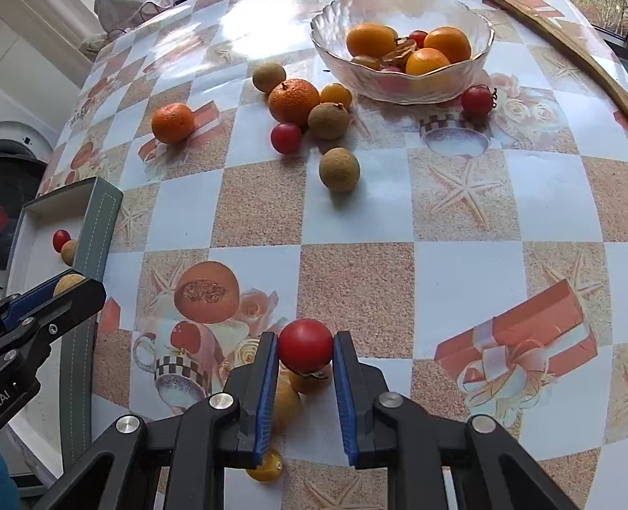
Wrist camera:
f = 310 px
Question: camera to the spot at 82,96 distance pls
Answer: It's about 38.8 centimeters away.

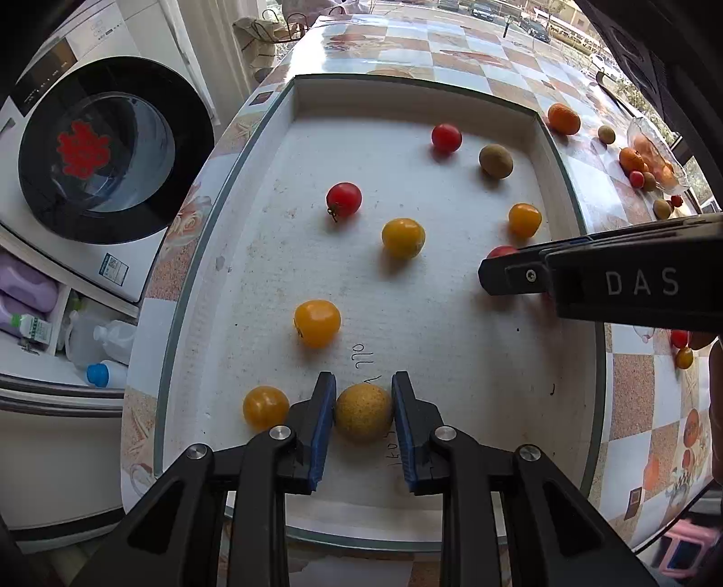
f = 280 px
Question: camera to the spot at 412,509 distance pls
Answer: It's about 11.1 centimeters away.

